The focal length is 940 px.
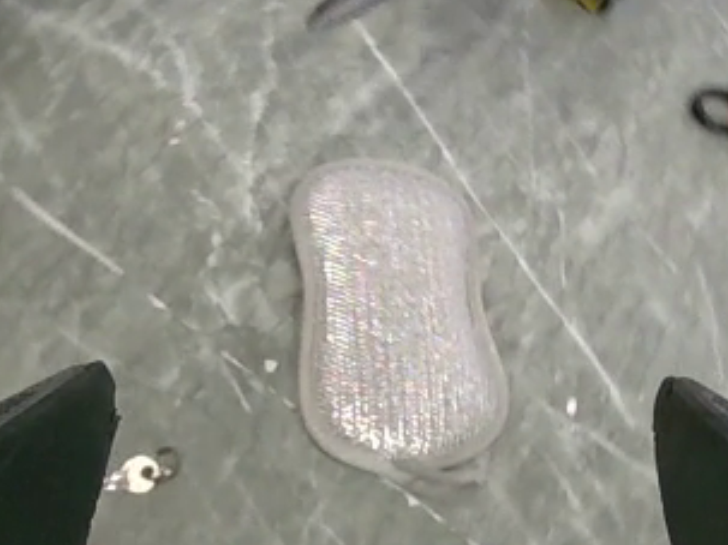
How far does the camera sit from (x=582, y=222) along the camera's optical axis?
490 mm

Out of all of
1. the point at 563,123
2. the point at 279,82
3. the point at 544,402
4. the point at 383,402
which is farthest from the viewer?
the point at 563,123

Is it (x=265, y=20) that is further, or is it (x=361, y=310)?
(x=265, y=20)

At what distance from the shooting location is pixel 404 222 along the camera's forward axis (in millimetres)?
444

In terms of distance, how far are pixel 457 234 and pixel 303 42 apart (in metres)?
0.138

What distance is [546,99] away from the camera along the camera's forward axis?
0.524 metres

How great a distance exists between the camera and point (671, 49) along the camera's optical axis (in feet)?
1.859

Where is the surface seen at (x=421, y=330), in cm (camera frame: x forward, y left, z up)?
(42.1, -2.6, -2.6)

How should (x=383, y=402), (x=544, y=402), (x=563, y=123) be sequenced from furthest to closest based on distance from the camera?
(x=563, y=123) > (x=544, y=402) > (x=383, y=402)

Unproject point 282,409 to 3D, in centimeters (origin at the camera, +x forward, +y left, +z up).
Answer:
(40.7, 3.5, -5.9)

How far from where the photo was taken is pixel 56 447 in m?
0.130

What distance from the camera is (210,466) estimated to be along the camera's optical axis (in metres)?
0.388

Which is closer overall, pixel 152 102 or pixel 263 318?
pixel 263 318

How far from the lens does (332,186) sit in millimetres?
446

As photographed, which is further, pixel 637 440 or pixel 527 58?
pixel 527 58

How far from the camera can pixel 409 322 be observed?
0.422 metres

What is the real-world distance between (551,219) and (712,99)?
0.495ft

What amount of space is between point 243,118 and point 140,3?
0.084 metres

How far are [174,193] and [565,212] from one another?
20.0 cm

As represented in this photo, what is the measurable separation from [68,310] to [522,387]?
205 millimetres

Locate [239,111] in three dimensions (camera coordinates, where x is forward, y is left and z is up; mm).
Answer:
(472, 61, 80)

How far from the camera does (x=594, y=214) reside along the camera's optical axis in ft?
1.620

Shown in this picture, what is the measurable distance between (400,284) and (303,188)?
0.210 ft
